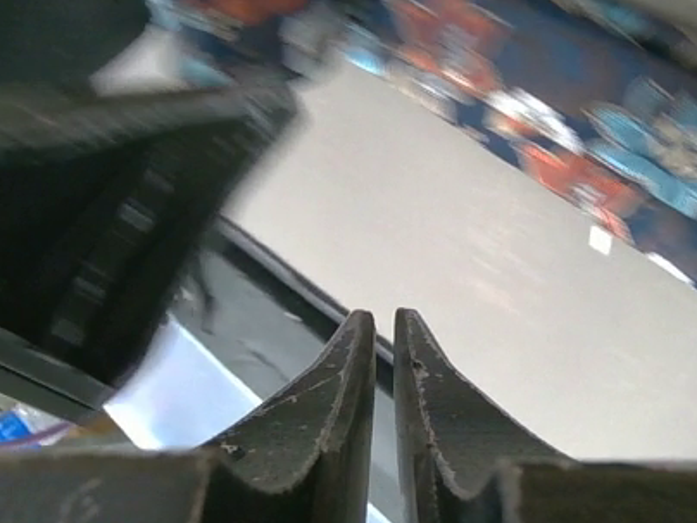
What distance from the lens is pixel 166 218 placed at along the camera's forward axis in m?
0.150

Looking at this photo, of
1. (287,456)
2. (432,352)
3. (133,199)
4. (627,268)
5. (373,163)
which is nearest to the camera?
(287,456)

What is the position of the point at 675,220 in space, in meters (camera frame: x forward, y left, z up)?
(0.154, -0.078, 0.010)

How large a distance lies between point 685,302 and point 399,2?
0.373ft

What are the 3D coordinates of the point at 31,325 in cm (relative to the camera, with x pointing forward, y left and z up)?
(13.1, 5.9, -1.2)

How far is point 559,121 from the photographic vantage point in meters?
0.160

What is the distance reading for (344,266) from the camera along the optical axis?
30.5 centimetres

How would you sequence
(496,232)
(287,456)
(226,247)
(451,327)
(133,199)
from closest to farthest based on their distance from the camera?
1. (287,456)
2. (133,199)
3. (496,232)
4. (451,327)
5. (226,247)

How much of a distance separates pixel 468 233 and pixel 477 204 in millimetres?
14

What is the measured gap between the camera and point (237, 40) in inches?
7.05

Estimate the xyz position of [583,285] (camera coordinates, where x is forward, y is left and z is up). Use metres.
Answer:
(0.204, -0.072, -0.007)

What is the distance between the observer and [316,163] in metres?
0.277

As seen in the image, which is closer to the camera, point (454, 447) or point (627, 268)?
point (454, 447)

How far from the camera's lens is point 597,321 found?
208mm

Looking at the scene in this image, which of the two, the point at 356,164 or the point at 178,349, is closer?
the point at 356,164

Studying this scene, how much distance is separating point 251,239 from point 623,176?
23.9 centimetres

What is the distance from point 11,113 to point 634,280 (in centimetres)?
15.9

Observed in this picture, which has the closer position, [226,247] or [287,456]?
[287,456]

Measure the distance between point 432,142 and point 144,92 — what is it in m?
0.109

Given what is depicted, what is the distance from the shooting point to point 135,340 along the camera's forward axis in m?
0.148

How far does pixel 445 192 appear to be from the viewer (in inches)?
9.00

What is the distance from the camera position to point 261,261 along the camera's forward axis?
14.76 inches

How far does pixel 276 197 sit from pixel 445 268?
0.100 meters
